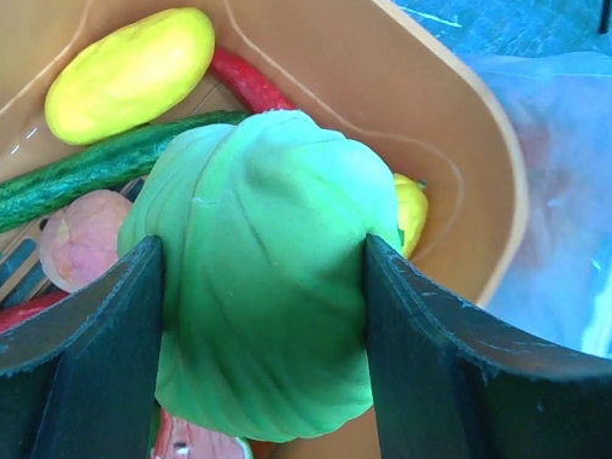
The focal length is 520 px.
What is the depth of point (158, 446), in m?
0.256
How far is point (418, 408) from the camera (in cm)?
8.5
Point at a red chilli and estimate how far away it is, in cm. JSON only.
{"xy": [246, 85], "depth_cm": 35.7}
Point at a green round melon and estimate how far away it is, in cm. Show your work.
Pixel: (270, 181)
Opposite edges: (235, 125), (307, 438)
Span in the image = sqrt((307 - 235)**2 + (438 - 125)**2) = 321 px
True span ~ 8.7 cm
Distance from the camera = focal length * true span / span in the image = 520 * 8.7 / 321 = 14.1 cm
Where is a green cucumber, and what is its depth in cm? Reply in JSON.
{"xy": [40, 187], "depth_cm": 31.5}
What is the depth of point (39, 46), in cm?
29.6
